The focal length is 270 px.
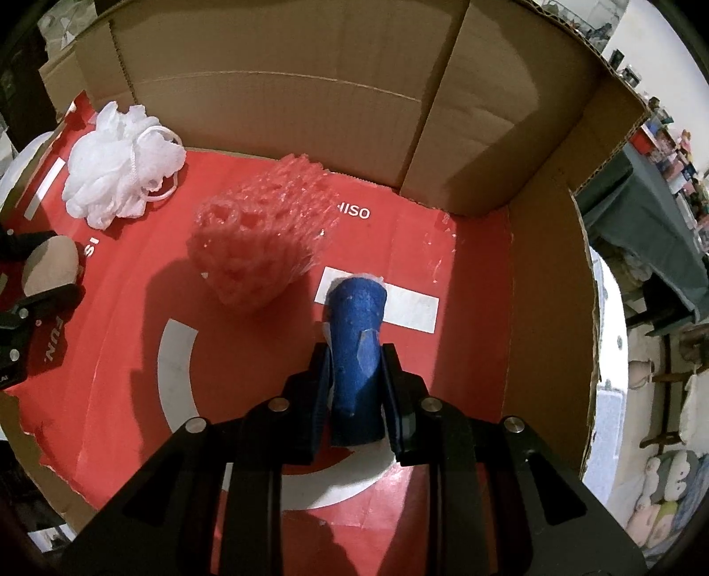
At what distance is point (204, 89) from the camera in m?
0.118

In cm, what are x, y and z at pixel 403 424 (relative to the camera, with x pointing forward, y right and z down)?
(7.2, 1.5, 4.2)

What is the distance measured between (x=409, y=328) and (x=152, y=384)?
0.462 feet

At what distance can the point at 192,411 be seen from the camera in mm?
107

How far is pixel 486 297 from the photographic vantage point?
0.446 feet

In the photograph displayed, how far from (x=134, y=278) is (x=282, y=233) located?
0.108m

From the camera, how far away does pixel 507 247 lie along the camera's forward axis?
13.7 cm

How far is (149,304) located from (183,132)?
0.423ft

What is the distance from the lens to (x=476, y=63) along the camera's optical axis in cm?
7.8

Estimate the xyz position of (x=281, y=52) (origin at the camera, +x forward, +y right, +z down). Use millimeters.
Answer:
(95, -35, -113)

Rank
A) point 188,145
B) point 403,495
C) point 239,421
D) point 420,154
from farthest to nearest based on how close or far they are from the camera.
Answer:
point 188,145
point 420,154
point 403,495
point 239,421

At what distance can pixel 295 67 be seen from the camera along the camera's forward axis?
10.3cm

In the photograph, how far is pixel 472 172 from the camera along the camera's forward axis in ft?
0.438

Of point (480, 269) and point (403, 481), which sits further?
point (480, 269)

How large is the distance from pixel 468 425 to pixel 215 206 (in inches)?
4.21

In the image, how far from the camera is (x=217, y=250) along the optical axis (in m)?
0.089

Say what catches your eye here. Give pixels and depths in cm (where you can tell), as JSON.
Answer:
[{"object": "ball", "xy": [49, 266]}, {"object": "blue foam roll", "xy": [357, 319], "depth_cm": 12.0}, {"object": "red mesh pouf", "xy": [257, 248]}, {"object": "grey-green cover", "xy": [643, 231]}]

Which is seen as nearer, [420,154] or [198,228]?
[198,228]
